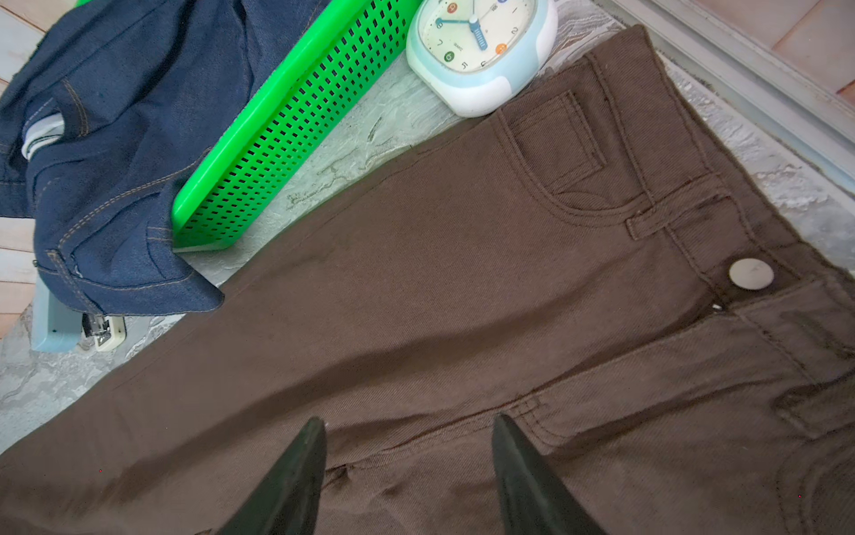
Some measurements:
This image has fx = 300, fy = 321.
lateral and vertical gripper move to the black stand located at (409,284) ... Not in the image
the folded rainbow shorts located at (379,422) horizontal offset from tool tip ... Not visible
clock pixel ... (482,50)
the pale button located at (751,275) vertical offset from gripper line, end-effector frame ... 0.9 cm up
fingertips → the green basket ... 22.0 cm
